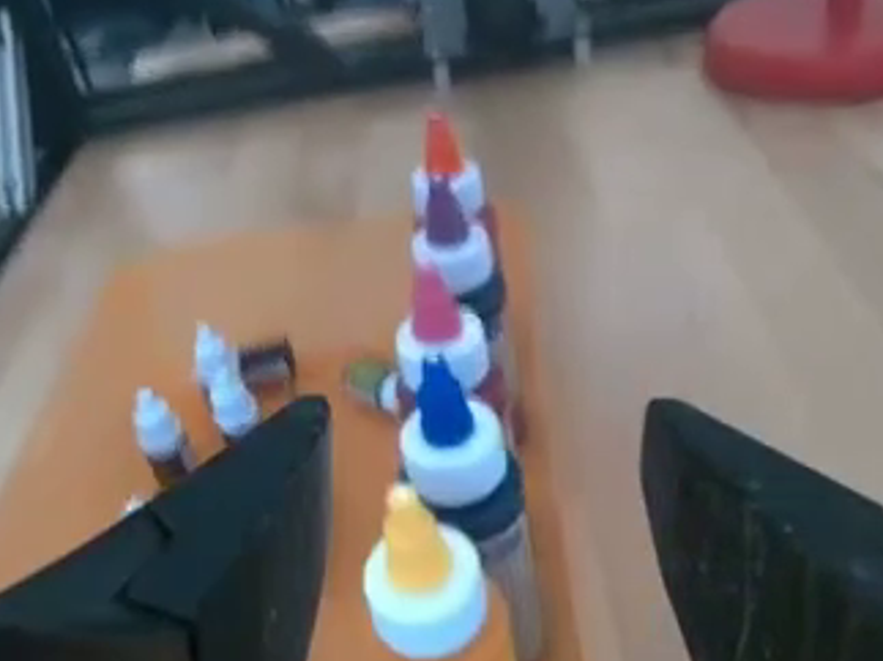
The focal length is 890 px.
In the end effector's frame, what is the left/right and up/down move toward the small bottle at [436, 607]? (Unit: centimeters)
Go 1 cm to the left and 7 cm down.
From the fingertips, how far forward (along the gripper axis) is the orange tray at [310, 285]? (Unit: centimeters)
Looks like 29 cm.
What direction, left or right, puts the gripper in line with the orange tray?
Left, that's it.
Let me know the depth of the small bottle at [436, 607]. (Unit: centimeters)
Looks like 19 cm.
